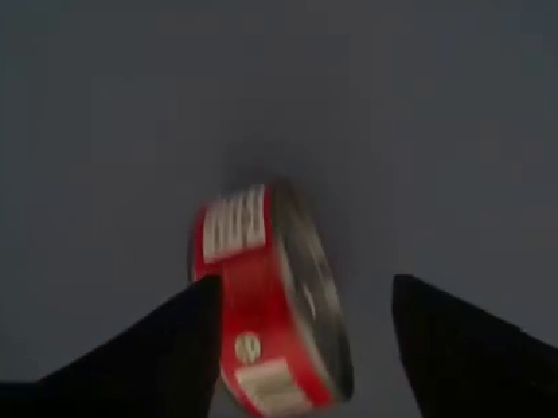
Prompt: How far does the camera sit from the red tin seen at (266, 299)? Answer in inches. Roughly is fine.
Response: 5 inches.

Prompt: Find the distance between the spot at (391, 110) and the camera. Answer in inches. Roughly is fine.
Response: 7 inches.

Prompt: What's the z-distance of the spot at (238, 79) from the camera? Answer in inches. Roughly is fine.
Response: 7 inches.

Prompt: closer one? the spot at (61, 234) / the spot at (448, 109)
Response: The spot at (448, 109).

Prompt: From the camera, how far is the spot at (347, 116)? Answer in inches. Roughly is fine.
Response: 7 inches.

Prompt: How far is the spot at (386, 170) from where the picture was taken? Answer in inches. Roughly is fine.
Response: 8 inches.

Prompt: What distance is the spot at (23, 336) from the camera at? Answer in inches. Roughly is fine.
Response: 9 inches.

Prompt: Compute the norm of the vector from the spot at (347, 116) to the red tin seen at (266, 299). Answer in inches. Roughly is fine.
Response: 4 inches.

